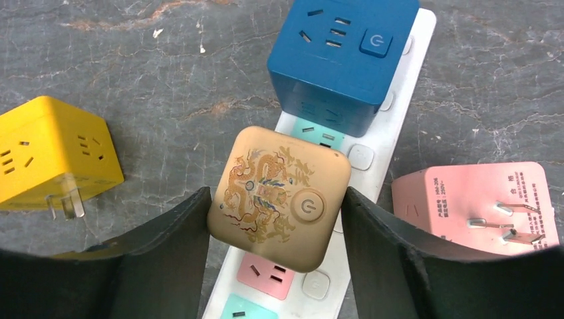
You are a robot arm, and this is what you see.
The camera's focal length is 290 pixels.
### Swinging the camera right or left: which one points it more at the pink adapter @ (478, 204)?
right

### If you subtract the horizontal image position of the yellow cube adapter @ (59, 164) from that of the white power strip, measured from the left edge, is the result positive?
yes

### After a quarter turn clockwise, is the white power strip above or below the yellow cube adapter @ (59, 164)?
below

